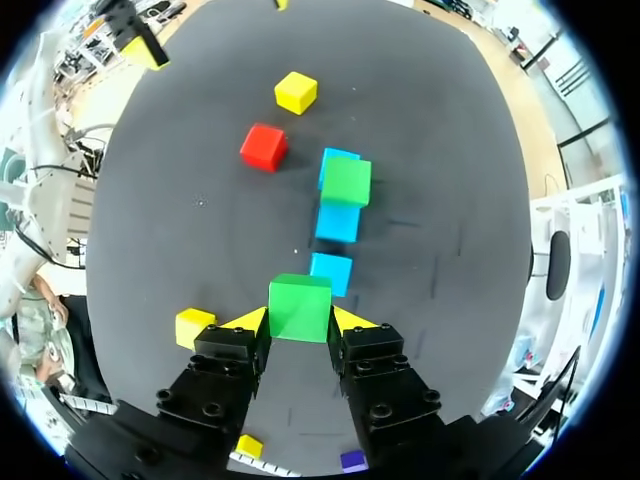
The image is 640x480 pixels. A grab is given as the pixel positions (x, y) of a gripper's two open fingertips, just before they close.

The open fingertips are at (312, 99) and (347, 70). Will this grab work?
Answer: No

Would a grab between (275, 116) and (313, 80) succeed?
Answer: Yes

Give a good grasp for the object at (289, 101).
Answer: [[270, 120], [320, 79]]

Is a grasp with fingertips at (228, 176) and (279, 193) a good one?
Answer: No

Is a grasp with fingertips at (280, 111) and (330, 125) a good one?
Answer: No

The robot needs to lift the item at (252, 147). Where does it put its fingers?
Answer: [[239, 142], [293, 168]]

